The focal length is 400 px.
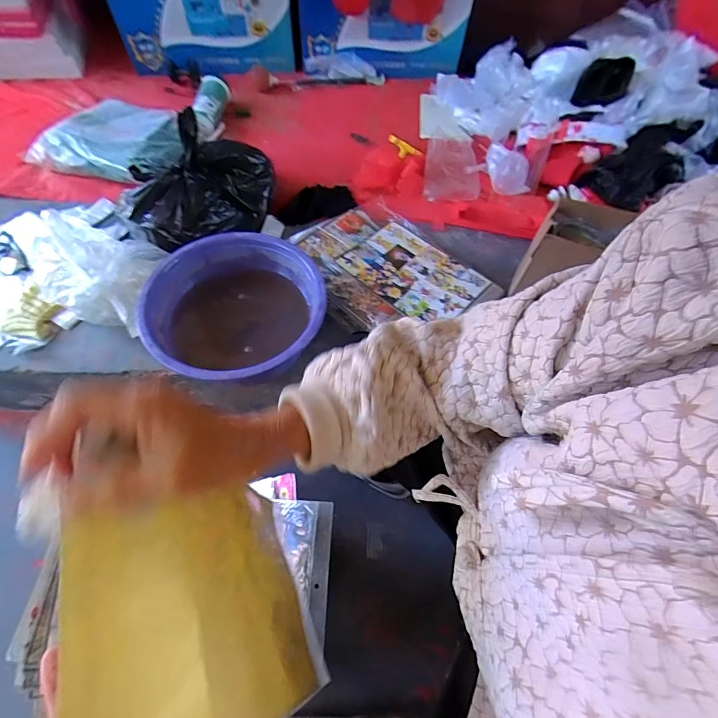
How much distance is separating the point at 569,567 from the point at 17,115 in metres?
1.46

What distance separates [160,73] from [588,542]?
1.46m

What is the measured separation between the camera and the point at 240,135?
103.6 centimetres

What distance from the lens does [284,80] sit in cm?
114.1

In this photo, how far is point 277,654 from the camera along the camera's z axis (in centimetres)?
31.3

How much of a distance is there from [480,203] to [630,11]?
1.08 meters

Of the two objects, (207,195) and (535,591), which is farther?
(207,195)

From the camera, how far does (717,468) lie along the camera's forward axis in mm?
146

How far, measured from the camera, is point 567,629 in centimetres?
19.3

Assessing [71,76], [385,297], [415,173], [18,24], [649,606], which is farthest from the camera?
[71,76]

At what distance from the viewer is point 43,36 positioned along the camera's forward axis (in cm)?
102.7

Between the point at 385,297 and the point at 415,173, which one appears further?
the point at 415,173

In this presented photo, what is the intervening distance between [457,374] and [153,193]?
0.68 m

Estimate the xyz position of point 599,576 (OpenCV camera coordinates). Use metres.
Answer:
(0.101, 0.092, 0.169)

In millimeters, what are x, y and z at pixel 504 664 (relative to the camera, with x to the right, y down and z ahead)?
(86, 179, 235)

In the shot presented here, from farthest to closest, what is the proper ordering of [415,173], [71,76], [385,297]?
[71,76] → [415,173] → [385,297]

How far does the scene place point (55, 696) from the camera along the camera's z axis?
0.737 ft

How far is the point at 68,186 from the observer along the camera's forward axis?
2.991ft

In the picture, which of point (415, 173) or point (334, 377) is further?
point (415, 173)

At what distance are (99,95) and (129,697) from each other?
137.0 cm

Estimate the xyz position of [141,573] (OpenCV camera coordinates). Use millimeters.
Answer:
(-147, 145, 272)

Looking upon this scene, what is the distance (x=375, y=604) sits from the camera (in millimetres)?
661

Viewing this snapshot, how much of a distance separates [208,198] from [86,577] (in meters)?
0.68
